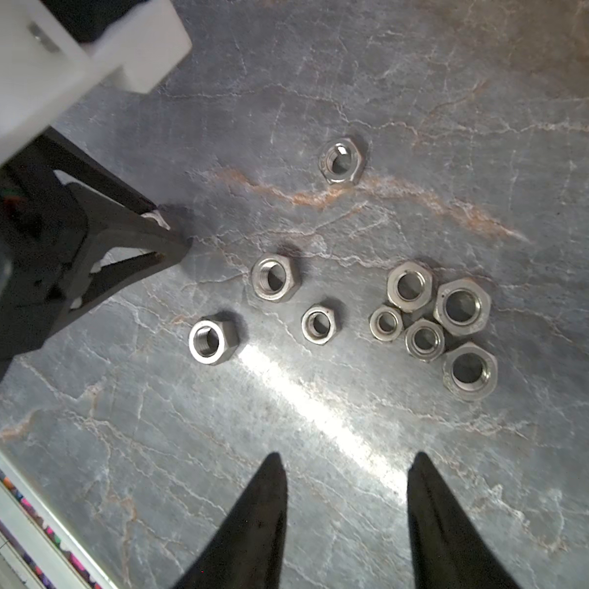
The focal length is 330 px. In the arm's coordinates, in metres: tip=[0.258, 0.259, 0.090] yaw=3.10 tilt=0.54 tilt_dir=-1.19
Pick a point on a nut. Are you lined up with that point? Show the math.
Nut: pixel (464, 301)
Spot straight below the gripper: (380, 396)
Offset right in the image ≈ 0.040 m
Offset up in the image ≈ 0.046 m
Image right, in the arm's axes = (cos(yaw), sin(yaw)) = (cos(3.10), sin(3.10)) = (-0.999, 0.042)
Image up, in the arm's axes = (-sin(yaw), cos(yaw)) = (-0.042, -0.999)
Move = offset right × image right + offset up × image up = 0.040 × (-0.999, 0.042) + 0.046 × (-0.042, -0.999) = (-0.042, -0.044) m
Goal = tip + move = (0.258, 0.259) + (-0.042, -0.044) = (0.216, 0.215) m
Length of the move = √((-0.042)² + (-0.044)²) = 0.061 m
Lined up (within 0.02 m)? 0.061 ≥ 0.02, so no
